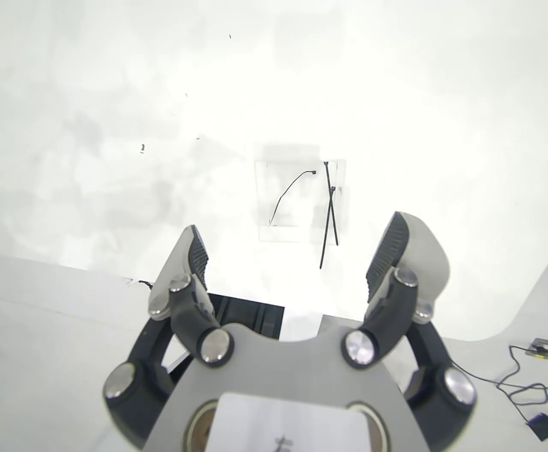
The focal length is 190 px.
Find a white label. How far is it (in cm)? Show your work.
Position in the image: (246, 423)
Opposite edges: (213, 422), (366, 422)
Size in pixels = 366 − 213 = 153 px
Physical size ≈ 3.7 cm
Depth = focal length × physical size ÷ size in pixels = 190 × 3.7 ÷ 153 = 4.6 cm
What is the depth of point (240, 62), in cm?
20.4
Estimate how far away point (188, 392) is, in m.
0.052
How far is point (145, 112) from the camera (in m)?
0.231
